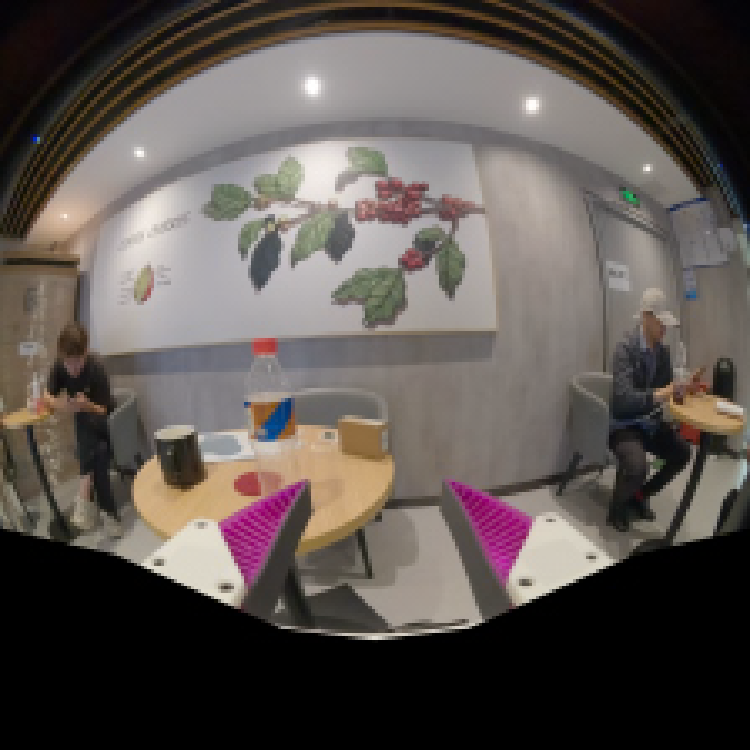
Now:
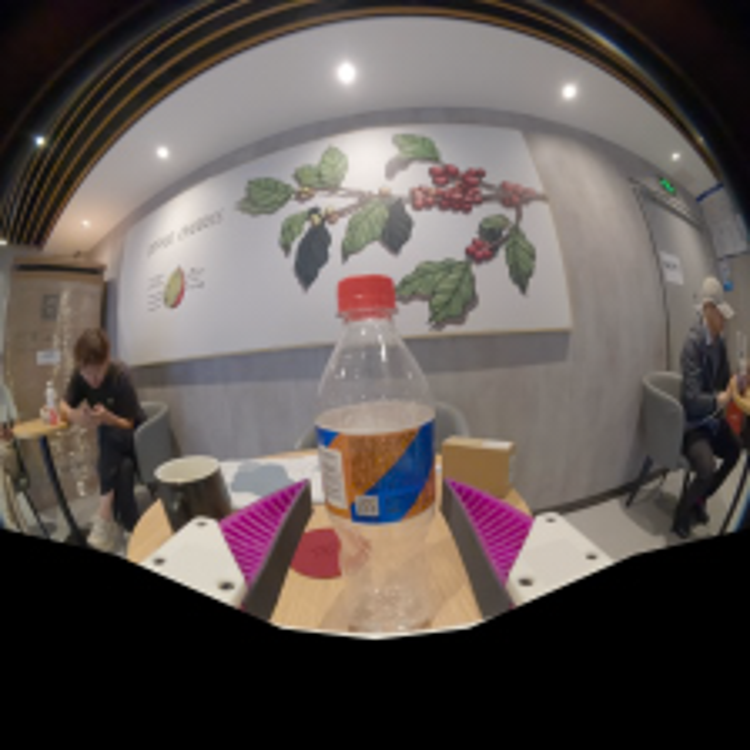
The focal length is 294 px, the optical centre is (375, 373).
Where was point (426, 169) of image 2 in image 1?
[373, 182]
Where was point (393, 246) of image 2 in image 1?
[335, 253]
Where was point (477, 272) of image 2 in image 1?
[408, 279]
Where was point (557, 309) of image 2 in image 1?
[483, 313]
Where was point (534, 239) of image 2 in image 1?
[466, 249]
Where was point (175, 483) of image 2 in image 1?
[170, 439]
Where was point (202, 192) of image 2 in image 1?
[172, 193]
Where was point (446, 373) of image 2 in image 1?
[378, 367]
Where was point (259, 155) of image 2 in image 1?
[226, 161]
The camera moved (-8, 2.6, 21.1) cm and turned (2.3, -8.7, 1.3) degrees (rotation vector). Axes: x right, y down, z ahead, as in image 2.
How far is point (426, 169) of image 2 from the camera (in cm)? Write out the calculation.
In image 1: (373, 182)
Lens distortion: too large to triangulate
Depth: about 119.2 cm
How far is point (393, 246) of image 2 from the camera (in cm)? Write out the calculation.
In image 1: (335, 253)
Lens distortion: too large to triangulate
Depth: about 127.0 cm
